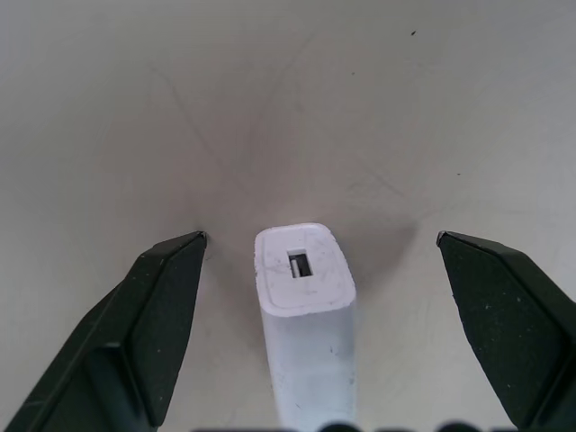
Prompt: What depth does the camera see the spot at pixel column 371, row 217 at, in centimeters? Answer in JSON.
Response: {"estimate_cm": 10.8}

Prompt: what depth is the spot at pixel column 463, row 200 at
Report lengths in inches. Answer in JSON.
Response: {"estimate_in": 4.3}

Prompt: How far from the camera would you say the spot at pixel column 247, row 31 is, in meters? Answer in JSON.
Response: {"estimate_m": 0.081}

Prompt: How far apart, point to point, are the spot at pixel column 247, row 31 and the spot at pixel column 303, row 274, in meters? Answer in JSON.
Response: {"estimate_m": 0.059}

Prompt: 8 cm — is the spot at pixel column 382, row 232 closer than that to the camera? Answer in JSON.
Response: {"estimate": false}

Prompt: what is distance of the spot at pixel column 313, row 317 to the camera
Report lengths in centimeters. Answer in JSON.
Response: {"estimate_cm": 7.9}

